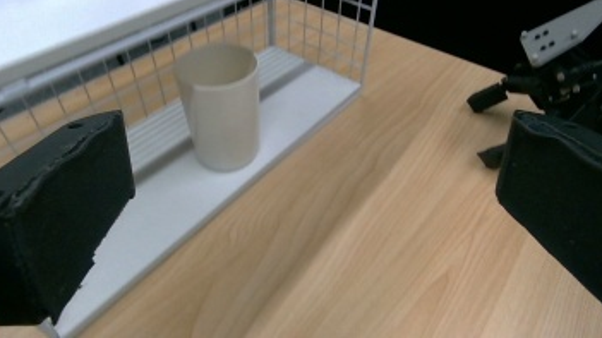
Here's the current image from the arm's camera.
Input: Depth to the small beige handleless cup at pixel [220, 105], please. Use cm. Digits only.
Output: 30.2
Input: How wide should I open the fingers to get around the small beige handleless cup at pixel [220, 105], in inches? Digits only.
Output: 2.6
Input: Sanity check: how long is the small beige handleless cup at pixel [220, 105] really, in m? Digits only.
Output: 0.117
